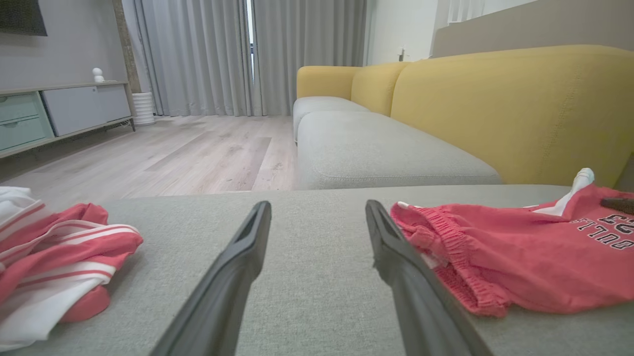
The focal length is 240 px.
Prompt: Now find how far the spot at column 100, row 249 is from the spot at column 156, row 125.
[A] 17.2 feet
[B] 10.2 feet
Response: [B] 10.2 feet

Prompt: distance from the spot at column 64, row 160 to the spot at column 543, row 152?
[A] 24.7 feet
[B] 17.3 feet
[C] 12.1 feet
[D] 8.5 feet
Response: [D] 8.5 feet

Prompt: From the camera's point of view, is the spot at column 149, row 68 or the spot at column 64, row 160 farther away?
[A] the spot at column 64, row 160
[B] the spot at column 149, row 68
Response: [B] the spot at column 149, row 68

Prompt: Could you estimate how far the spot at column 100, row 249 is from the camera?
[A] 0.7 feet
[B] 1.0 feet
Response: [A] 0.7 feet

